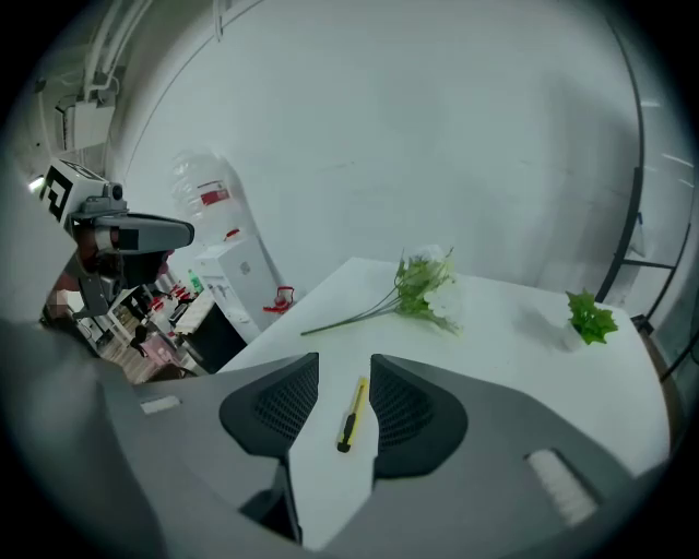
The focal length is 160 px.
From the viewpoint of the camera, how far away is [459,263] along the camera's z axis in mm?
638

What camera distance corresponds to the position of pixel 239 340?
1118mm

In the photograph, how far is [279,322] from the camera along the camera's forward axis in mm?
339

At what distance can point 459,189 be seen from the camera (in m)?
0.49

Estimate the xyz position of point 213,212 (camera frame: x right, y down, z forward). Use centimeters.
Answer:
(-63.1, -30.3, 62.0)

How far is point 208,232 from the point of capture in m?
0.65

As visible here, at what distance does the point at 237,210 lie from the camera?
727mm

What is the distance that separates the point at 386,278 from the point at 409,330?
168mm

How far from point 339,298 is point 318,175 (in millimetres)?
518

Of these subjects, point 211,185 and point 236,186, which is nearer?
point 211,185

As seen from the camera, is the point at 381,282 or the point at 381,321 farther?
the point at 381,282

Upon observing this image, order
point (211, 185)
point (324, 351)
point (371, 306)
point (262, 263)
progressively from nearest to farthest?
1. point (324, 351)
2. point (371, 306)
3. point (211, 185)
4. point (262, 263)

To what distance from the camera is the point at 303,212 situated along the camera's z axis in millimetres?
706

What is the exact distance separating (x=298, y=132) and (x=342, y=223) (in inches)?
16.38

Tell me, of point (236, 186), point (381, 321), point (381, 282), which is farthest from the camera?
point (236, 186)

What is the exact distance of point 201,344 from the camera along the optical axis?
2.636ft

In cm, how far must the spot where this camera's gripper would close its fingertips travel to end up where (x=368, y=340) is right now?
17.8

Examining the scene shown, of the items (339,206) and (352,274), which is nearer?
(352,274)

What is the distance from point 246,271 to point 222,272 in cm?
13.5

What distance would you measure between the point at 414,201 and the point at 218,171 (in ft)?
2.95

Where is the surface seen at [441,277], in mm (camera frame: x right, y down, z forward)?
(146, 2, 237)

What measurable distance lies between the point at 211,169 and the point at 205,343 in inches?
40.12

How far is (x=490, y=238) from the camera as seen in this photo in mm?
537

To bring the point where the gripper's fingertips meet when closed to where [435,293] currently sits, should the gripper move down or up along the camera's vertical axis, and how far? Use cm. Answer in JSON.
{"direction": "up", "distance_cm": 2.8}

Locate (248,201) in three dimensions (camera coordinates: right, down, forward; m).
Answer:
(-0.520, -0.394, 0.743)

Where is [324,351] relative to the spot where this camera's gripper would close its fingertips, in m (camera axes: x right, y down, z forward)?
(-0.032, 0.074, 0.160)

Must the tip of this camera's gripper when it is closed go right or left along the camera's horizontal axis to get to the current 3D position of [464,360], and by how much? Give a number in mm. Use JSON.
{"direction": "right", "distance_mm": 182}
